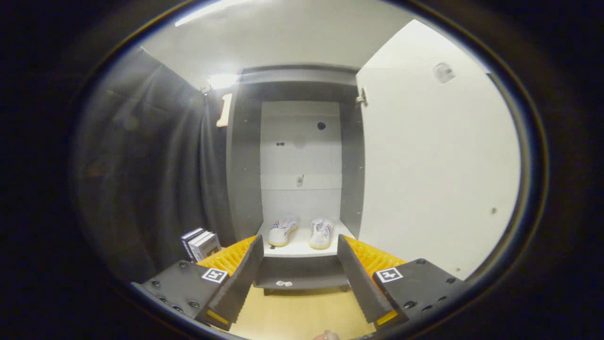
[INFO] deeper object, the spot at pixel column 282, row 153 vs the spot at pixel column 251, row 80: The spot at pixel column 282, row 153.
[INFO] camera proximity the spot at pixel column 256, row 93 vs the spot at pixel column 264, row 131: The spot at pixel column 256, row 93.
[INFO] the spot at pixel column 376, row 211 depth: 34.2 centimeters.
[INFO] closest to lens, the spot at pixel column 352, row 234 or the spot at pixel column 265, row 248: The spot at pixel column 265, row 248.
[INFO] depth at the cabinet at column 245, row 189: 45.4 centimeters.
